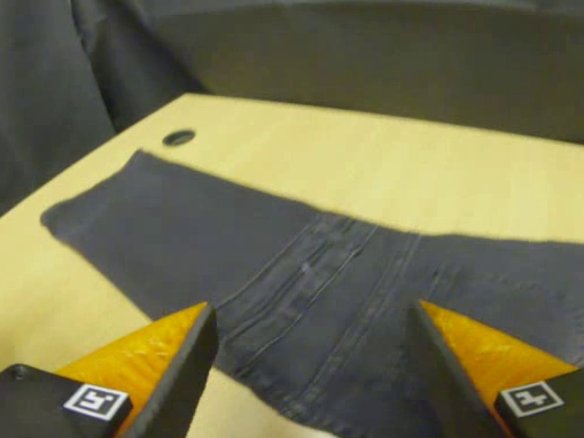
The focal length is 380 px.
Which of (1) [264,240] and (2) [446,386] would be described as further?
(1) [264,240]

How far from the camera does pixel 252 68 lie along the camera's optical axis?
1.904 feet

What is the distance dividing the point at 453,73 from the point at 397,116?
0.123 m

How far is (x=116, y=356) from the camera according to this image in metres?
0.107

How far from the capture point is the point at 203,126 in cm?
59.0

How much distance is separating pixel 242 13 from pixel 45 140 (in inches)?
28.05

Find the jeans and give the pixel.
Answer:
(320, 303)

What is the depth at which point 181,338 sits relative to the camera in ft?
0.413

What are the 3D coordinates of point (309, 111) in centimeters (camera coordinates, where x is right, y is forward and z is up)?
(2.8, 57.7, 19.8)

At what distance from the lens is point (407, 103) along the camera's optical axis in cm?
49.6

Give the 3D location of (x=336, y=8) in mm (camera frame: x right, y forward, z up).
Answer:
(59, 421, 322)

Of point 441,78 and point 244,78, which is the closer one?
point 441,78

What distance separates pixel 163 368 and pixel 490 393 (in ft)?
0.315

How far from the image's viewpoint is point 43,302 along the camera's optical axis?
0.325m

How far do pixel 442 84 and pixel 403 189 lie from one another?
19.3cm

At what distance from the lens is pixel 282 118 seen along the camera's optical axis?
0.570m

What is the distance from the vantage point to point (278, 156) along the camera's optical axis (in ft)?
1.591

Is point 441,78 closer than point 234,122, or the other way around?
point 441,78
